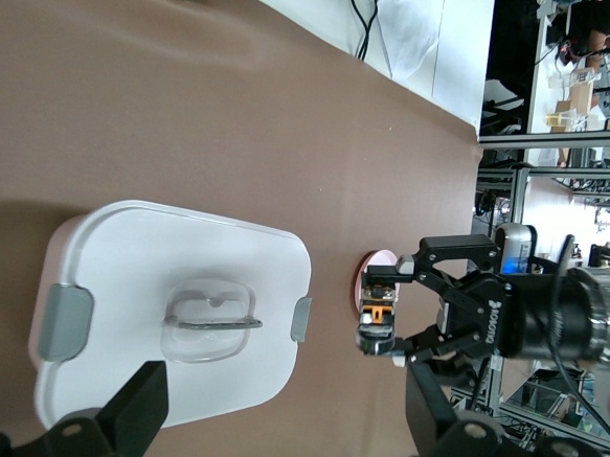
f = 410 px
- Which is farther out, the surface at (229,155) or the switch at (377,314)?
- The surface at (229,155).
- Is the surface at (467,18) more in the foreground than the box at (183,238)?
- No.
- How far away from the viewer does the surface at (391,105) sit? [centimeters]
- Around 97.6 centimeters.
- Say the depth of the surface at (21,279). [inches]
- Around 18.1 inches.
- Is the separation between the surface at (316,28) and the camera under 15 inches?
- No.
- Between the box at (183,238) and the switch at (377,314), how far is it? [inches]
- Around 8.6 inches.
